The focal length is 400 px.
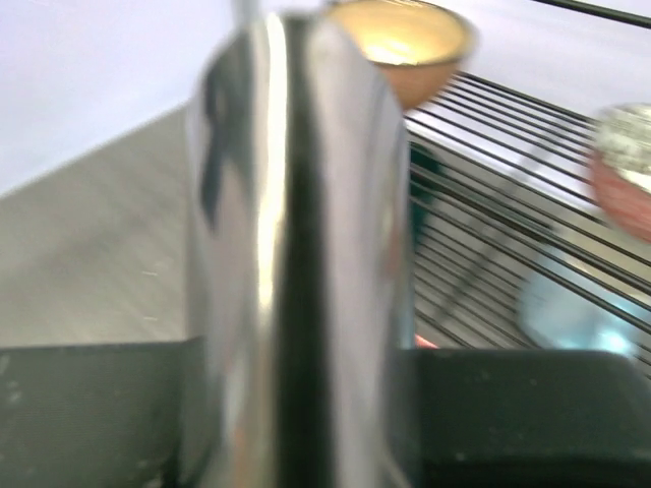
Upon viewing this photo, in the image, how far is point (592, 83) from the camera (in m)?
0.408

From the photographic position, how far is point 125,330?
37.3cm

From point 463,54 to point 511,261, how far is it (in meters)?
0.224

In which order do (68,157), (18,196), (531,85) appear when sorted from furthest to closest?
(68,157), (18,196), (531,85)

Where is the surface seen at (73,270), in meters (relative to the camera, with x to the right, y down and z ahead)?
(-0.268, 0.029, 0.418)

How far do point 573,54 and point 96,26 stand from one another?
584 millimetres

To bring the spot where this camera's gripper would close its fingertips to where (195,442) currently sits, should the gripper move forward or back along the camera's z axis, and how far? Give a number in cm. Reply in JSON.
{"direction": "back", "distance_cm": 11.5}

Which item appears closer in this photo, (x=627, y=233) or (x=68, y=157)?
(x=627, y=233)

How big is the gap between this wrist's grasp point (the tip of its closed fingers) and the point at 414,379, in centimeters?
11.7

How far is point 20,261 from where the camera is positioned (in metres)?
0.426

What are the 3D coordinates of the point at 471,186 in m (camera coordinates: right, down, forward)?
(0.174, -0.069, 0.480)

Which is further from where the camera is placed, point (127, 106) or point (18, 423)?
point (127, 106)

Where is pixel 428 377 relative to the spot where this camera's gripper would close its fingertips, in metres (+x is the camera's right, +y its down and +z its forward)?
(0.011, -0.007, -0.117)

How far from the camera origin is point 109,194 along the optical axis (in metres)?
0.492

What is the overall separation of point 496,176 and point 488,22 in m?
0.176

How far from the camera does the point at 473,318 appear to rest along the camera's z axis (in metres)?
0.374

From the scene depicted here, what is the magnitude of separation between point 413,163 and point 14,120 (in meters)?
0.519

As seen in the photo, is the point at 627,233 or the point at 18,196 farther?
the point at 18,196

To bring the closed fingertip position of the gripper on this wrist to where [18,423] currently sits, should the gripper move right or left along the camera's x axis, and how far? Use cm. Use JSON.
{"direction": "left", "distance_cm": 2.1}

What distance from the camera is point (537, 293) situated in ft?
1.042

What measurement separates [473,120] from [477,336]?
0.973ft

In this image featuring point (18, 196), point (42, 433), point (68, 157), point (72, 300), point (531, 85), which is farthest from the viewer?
point (68, 157)

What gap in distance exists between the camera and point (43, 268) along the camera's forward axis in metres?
0.420

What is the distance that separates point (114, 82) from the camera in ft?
1.918

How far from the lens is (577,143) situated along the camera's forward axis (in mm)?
438

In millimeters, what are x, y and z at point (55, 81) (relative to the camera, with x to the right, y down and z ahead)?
(-364, -217, 528)

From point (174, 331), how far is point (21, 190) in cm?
31.3
